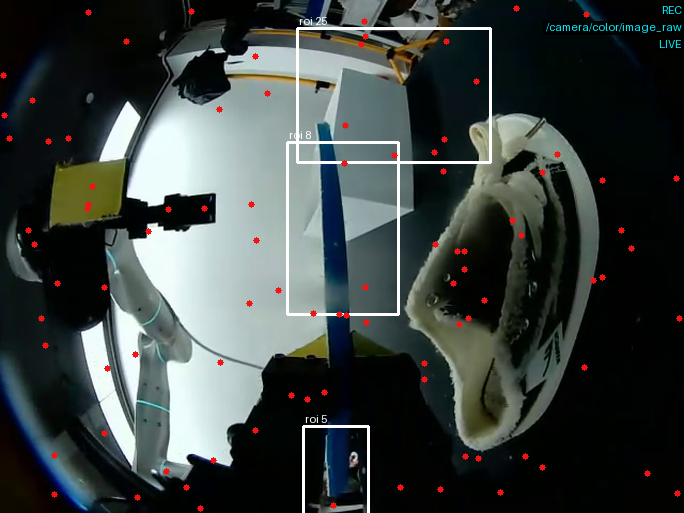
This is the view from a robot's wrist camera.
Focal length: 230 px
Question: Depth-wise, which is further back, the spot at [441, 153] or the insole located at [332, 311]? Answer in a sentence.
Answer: From the camera's viewpoint, the farther of the spot at [441, 153] and the insole located at [332, 311] is the spot at [441, 153].

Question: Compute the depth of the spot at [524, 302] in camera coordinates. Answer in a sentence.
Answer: The distance between the lens and the spot at [524, 302] is 7.3cm.

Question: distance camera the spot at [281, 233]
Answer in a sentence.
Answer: Along the camera's viewing axis, the spot at [281, 233] is 148.2cm out.

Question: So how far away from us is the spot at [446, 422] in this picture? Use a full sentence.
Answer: The camera's distance to the spot at [446, 422] comes out to 19.0cm.

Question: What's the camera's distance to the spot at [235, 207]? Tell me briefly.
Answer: The depth of the spot at [235, 207] is 141.5cm.

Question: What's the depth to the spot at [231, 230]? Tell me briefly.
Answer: The depth of the spot at [231, 230] is 140.2cm.

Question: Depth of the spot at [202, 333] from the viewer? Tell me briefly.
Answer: The spot at [202, 333] sits 129.4cm from the camera.

